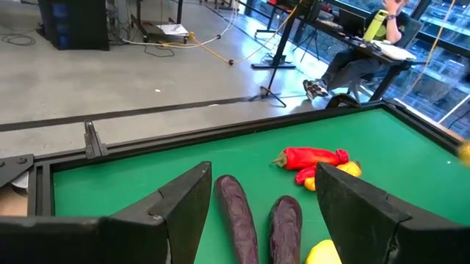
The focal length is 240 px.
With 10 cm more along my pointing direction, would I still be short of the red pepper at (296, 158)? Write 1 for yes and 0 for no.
1

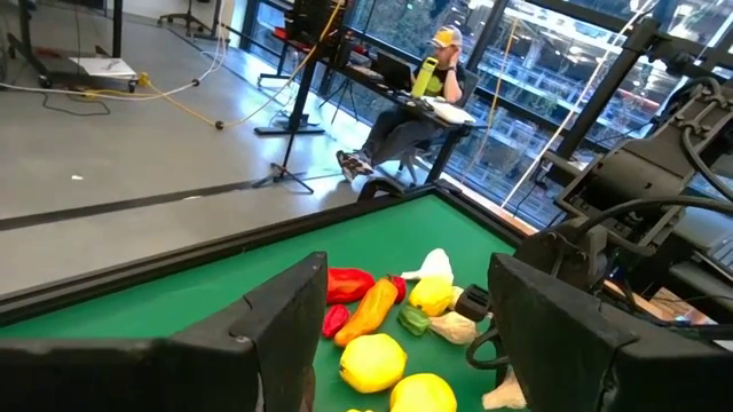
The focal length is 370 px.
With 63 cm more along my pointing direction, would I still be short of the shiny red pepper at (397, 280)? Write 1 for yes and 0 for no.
0

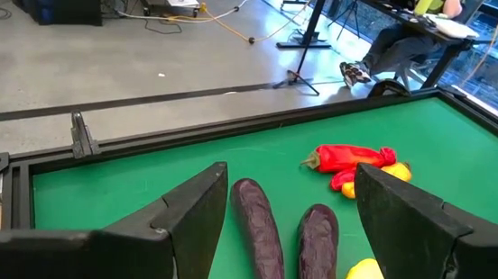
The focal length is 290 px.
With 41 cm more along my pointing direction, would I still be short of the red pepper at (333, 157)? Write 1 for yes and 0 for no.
0

